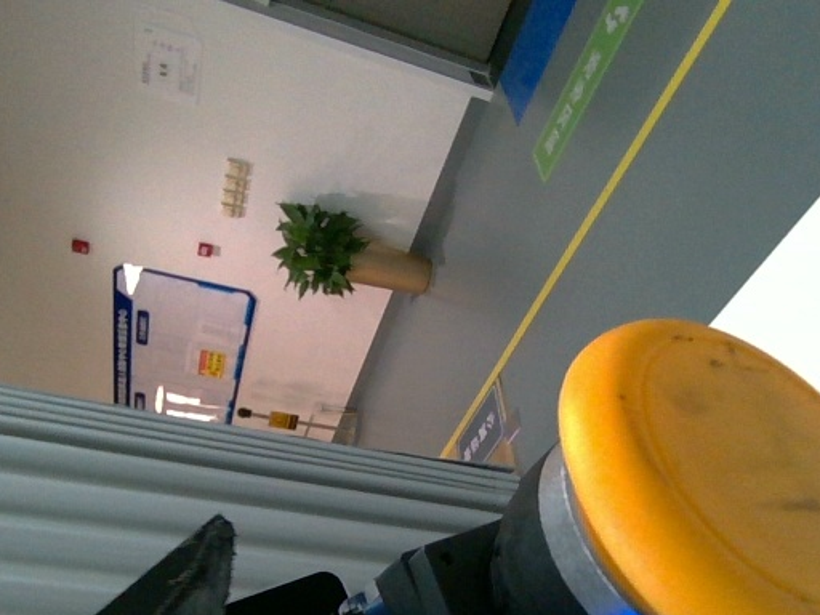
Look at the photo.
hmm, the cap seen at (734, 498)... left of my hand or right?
right
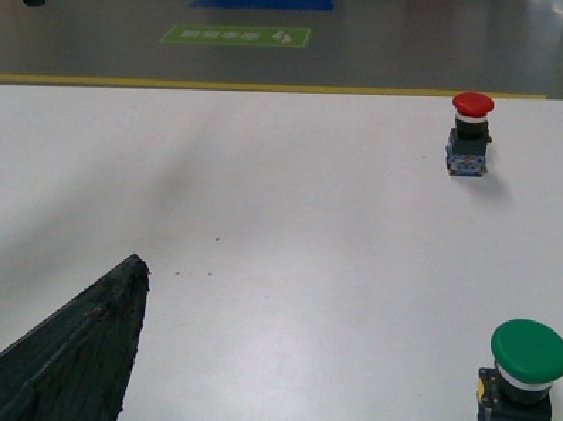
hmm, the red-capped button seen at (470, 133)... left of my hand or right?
right
